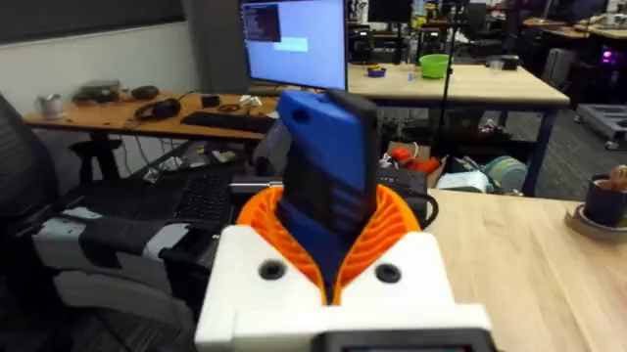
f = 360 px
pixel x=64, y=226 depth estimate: 41 centimetres
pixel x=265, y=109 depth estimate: 173 centimetres
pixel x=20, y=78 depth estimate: 179 centimetres
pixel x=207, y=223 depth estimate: 41 centimetres
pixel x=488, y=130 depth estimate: 240 centimetres
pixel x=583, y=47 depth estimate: 429 centimetres
